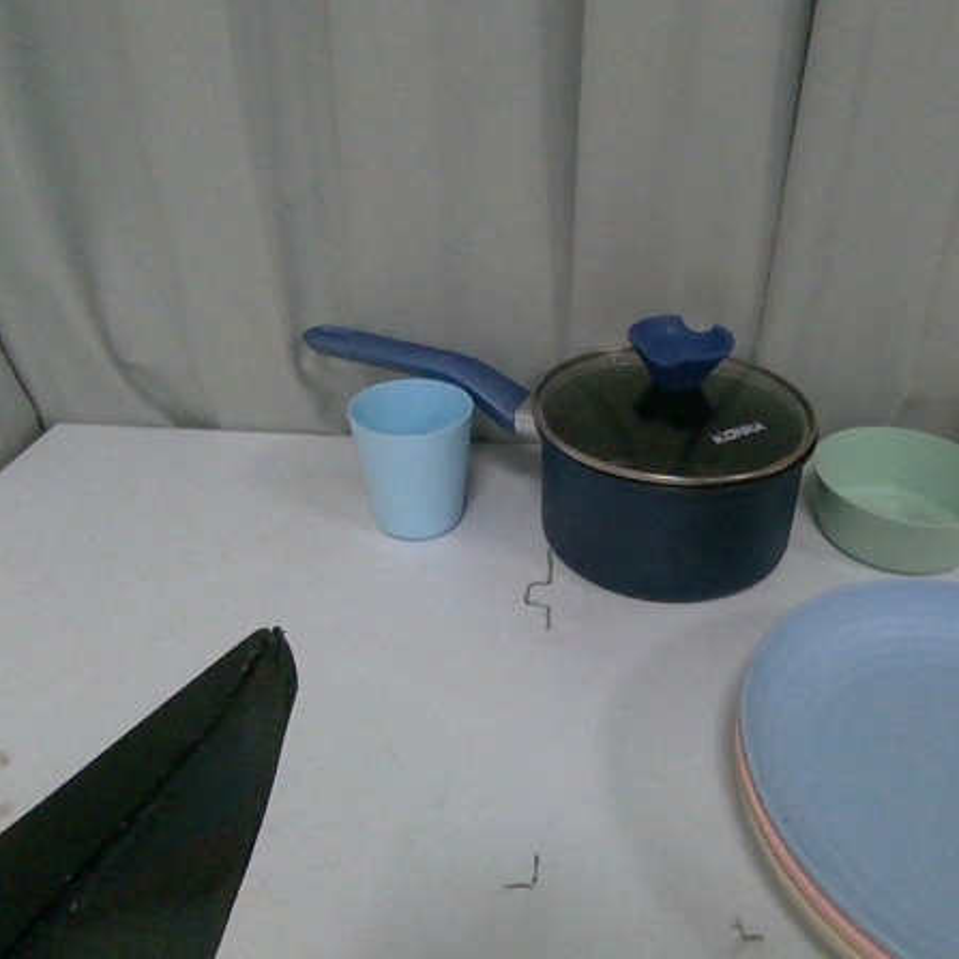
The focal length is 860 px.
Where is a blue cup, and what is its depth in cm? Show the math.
Pixel: (421, 503)
Endpoints: (410, 380), (410, 539)
Apparent size = 539 - 380 = 159 px
Physical size ≈ 10.2 cm
Depth = focal length · physical size / apparent size = 860 · 10.2 / 159 = 55.2 cm
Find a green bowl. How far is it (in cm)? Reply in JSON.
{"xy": [906, 498], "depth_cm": 59.3}
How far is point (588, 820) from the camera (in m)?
0.376
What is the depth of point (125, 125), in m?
0.524
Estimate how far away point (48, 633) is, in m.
0.476
